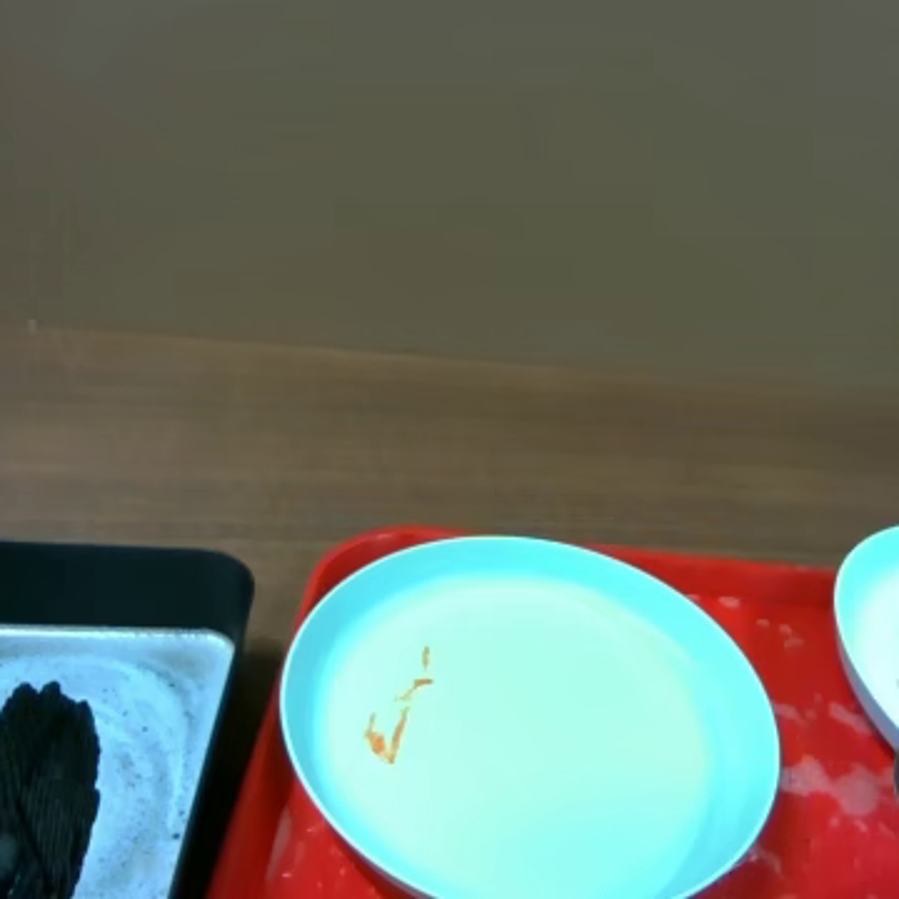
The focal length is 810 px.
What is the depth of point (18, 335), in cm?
55.8
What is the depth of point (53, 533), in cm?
38.1
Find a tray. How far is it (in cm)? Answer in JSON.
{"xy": [830, 850], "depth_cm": 28.0}
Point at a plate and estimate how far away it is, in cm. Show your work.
Position in the image: (530, 727)
Edges: (283, 717), (772, 717)
Apparent size = 772 − 283 = 489 px
True size ≈ 17.9 cm
Depth = focal length × true size ÷ apparent size = 810 × 17.9 ÷ 489 = 29.7 cm
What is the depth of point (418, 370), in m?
0.587
